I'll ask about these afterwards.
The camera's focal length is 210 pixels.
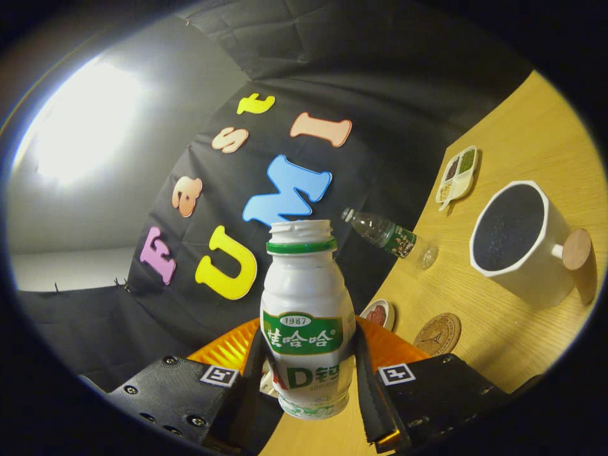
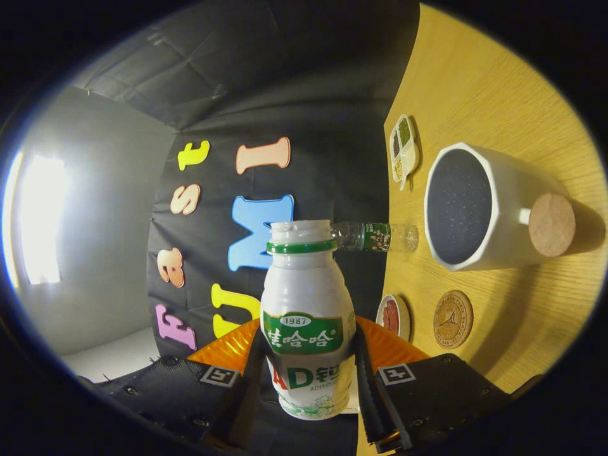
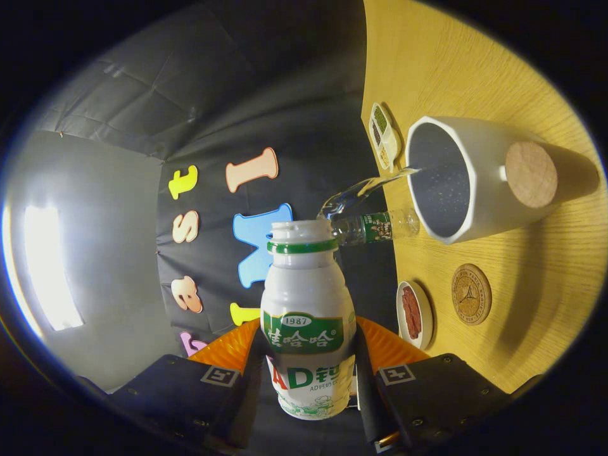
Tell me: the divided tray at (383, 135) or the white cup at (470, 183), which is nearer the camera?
the white cup
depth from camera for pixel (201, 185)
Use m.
1.018 metres
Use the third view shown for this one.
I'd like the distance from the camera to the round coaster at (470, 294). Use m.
0.193 metres
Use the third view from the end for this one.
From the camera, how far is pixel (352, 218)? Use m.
0.412 metres
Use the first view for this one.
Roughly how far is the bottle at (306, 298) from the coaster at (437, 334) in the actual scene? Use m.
0.256 metres
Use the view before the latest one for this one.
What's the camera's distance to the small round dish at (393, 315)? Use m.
0.371 metres
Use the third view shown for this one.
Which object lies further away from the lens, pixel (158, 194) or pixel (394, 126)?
pixel (158, 194)
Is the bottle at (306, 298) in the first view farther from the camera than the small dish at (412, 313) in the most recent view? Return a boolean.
false
